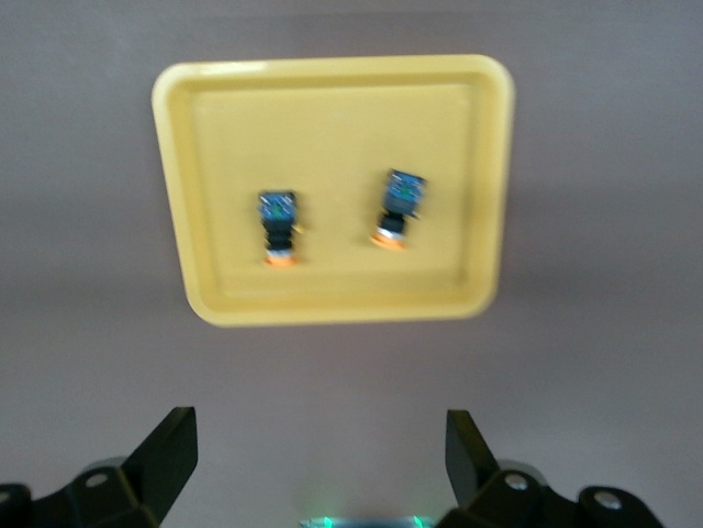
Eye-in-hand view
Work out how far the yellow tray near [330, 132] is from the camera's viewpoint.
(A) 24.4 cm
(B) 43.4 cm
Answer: B
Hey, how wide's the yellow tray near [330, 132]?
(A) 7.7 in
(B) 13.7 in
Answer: B
